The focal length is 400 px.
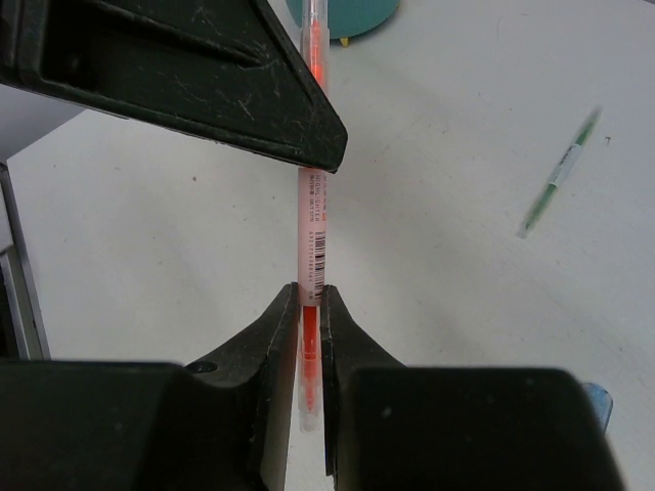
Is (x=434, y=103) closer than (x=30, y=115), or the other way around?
(x=434, y=103)

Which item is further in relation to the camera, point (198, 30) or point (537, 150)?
point (537, 150)

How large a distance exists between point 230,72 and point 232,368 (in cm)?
7.4

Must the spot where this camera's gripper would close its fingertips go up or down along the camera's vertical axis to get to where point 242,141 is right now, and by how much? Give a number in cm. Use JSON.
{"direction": "up", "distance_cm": 4.6}

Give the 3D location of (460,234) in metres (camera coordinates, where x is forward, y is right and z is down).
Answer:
(0.340, 0.112, -0.014)

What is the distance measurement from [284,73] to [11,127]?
66.4cm

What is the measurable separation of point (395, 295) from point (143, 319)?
0.237 m

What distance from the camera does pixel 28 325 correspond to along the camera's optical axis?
1.337 ft

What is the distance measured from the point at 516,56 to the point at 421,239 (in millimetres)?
241

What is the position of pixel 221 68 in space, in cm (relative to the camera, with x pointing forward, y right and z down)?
(10.2, -2.7, -4.7)

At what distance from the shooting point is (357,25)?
466 millimetres

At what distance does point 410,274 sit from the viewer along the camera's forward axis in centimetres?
33.4

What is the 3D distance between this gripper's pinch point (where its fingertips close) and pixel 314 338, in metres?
0.017

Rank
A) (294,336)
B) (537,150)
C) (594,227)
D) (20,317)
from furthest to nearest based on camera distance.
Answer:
1. (20,317)
2. (537,150)
3. (594,227)
4. (294,336)

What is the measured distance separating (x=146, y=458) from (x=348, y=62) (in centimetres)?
51.0

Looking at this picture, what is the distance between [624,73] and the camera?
14.84 inches

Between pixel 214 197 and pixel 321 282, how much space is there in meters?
0.312

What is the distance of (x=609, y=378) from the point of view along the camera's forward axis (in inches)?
10.42

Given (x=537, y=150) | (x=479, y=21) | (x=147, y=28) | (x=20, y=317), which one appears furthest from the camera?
(x=479, y=21)

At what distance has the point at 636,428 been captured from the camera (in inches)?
9.80

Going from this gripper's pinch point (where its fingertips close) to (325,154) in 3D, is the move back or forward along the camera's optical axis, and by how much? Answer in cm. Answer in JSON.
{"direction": "back", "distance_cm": 3.8}

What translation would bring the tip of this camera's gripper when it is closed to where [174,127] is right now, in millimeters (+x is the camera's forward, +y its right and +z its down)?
(-48, -32, -48)

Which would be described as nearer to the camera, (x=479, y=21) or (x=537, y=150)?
(x=537, y=150)

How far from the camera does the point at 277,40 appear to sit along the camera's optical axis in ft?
0.337

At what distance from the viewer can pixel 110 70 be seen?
0.314 feet

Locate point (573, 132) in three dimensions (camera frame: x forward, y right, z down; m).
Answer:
(0.360, 0.223, -0.108)

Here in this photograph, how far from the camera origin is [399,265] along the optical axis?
34.1 centimetres
